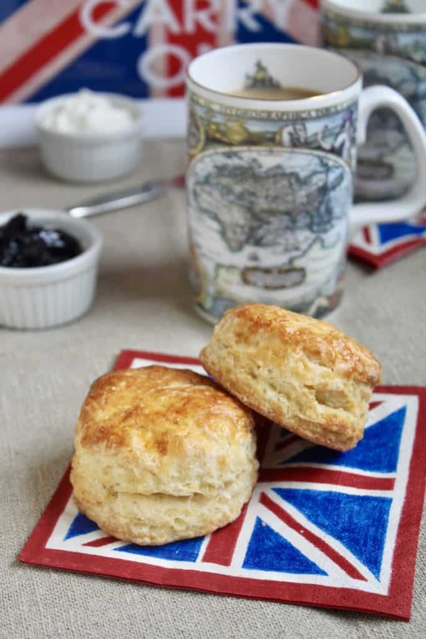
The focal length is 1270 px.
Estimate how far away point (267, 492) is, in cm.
47.5
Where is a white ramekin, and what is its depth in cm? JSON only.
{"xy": [90, 145], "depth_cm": 68.2}
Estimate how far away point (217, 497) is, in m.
0.453
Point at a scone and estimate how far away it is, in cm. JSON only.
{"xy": [161, 455], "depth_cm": 44.4}
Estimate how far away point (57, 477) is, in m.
0.488
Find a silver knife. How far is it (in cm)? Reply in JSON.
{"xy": [126, 198], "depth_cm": 67.8}
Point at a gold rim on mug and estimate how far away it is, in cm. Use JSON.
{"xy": [272, 46], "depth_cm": 57.3}
